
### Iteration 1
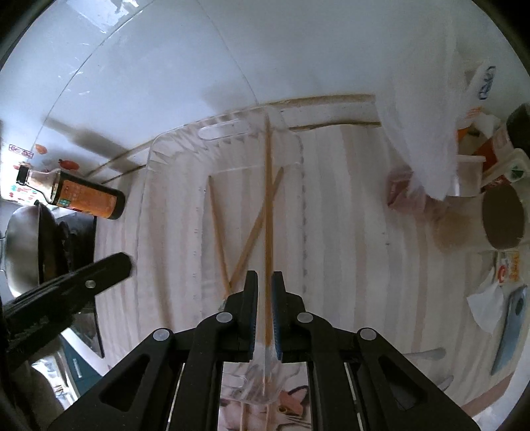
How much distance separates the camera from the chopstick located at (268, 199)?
around 0.241 m
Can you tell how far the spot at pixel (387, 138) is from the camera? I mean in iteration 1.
around 0.214 m

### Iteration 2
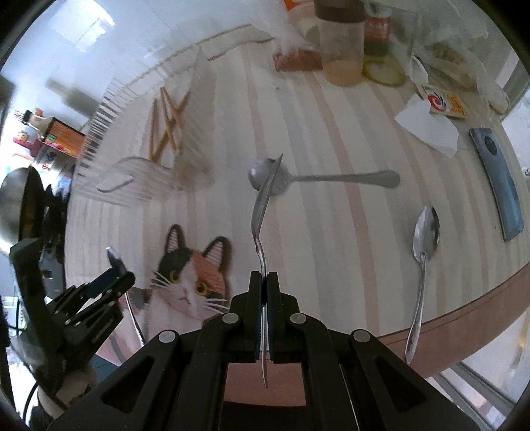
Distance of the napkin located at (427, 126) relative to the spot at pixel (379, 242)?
around 0.162 m
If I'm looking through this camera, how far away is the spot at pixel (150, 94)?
around 0.314 m
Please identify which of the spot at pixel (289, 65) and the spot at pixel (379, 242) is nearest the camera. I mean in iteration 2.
the spot at pixel (379, 242)
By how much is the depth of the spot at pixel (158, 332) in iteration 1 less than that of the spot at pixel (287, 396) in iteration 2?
0.099 m
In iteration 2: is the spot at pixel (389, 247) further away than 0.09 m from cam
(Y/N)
Y
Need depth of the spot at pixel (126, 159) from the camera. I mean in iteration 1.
around 0.295 m
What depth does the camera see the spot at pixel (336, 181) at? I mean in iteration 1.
around 0.227 m
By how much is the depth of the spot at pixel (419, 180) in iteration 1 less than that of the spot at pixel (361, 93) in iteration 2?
0.045 m
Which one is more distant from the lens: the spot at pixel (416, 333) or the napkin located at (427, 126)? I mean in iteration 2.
the napkin located at (427, 126)
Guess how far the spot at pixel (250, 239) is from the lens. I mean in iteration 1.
around 0.245 m
